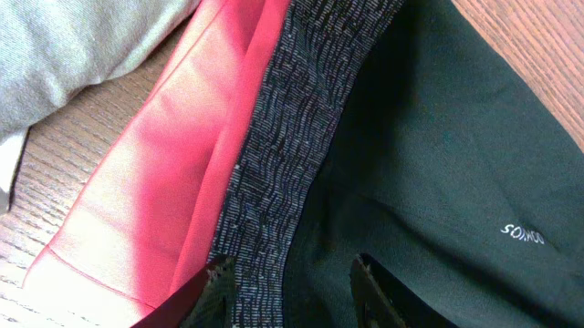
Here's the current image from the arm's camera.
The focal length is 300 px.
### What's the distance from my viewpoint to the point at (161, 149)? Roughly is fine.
12 centimetres

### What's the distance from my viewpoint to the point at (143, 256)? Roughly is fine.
12 centimetres

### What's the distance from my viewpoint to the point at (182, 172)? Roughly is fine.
12 centimetres

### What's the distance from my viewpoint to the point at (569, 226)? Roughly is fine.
21 centimetres

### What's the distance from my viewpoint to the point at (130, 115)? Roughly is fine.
12 centimetres

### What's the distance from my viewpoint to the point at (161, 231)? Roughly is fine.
12 centimetres

